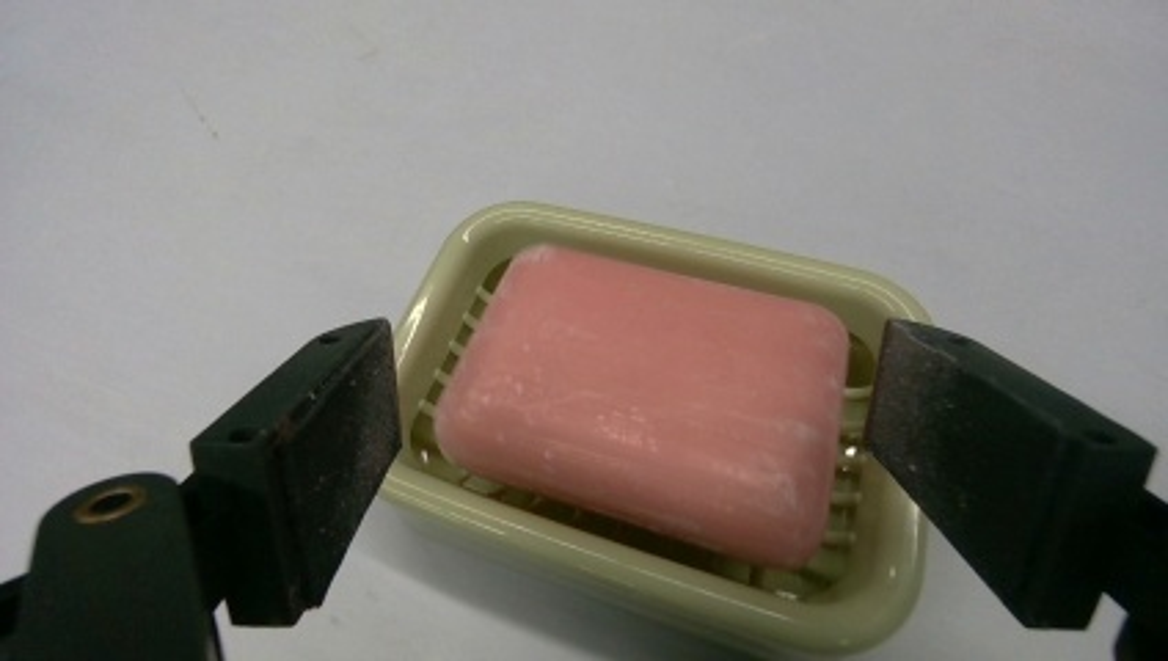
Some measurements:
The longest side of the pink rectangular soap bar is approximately 7.6 centimeters.
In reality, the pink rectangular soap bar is 5.2 centimeters wide.
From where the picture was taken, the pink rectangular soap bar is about 11.7 centimeters away.
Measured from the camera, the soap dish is 10.7 centimeters away.
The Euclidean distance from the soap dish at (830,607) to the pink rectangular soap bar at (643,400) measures 5.0 centimeters.
